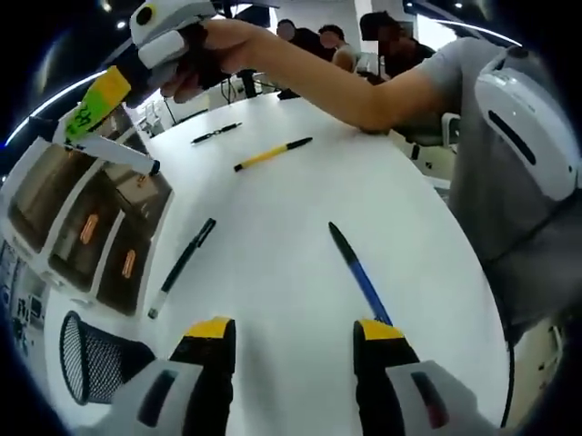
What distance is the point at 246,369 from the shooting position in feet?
0.41

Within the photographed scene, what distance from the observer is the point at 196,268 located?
19.2 cm

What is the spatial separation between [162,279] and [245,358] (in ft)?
0.47

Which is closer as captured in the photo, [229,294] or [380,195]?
[229,294]

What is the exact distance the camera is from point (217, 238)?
8.37 inches

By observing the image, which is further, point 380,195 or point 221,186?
point 221,186

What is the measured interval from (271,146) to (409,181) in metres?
0.24

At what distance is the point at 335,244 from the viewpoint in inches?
7.30

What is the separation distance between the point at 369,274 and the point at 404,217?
8.4 centimetres

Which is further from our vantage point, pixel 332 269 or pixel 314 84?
pixel 314 84

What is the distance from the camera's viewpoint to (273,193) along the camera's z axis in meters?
0.24

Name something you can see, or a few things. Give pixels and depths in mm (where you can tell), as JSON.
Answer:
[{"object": "black mesh pen cup", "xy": [92, 359]}, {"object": "blue pen", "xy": [359, 272], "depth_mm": 158}, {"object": "black-and-white pen", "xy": [181, 266], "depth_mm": 192}, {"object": "yellow pen", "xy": [273, 154], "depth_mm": 299}, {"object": "white table", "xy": [299, 209], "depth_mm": 220}, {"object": "marker", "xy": [118, 155]}]

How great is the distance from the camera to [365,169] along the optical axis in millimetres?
248

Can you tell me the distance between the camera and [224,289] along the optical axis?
0.569 feet

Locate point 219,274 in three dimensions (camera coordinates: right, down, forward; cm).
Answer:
(-7.7, 4.5, 18.3)

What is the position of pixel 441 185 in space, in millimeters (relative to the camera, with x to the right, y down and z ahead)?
(440, -135, 442)

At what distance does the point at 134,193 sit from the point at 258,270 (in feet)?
0.66

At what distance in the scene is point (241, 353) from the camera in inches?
5.29
